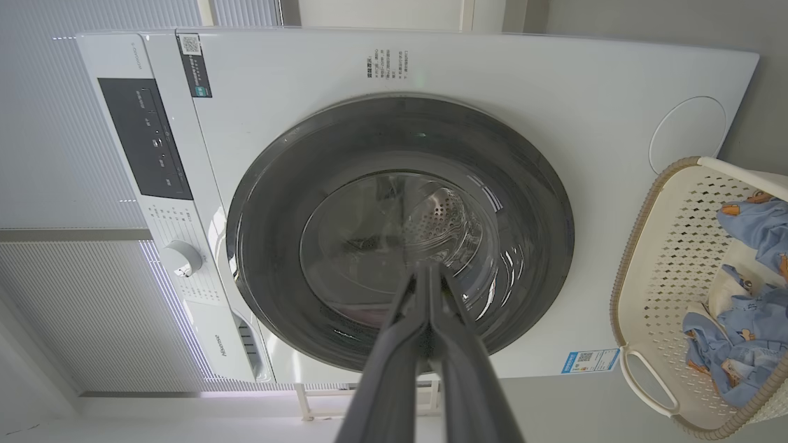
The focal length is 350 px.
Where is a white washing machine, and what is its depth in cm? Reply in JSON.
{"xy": [345, 154], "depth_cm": 38.8}
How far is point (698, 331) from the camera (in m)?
0.43
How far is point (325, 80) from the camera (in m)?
0.38
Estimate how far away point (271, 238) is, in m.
0.44
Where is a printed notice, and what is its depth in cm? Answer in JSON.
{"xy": [388, 59], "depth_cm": 37.2}
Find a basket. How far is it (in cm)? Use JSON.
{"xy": [678, 246], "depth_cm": 46.2}
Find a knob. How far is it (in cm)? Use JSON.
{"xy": [180, 257], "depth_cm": 47.4}
